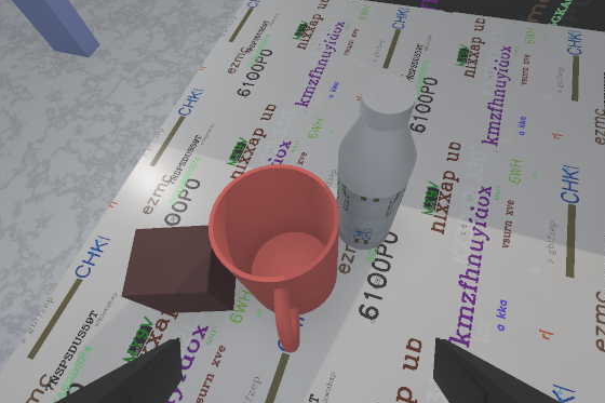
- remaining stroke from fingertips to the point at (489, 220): 196 mm
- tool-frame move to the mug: Left 29 mm, up 15 mm, forward 195 mm
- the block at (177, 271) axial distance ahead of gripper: 117 mm
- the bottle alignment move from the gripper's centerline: Right 43 mm, up 84 mm
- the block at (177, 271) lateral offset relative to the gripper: Left 100 mm
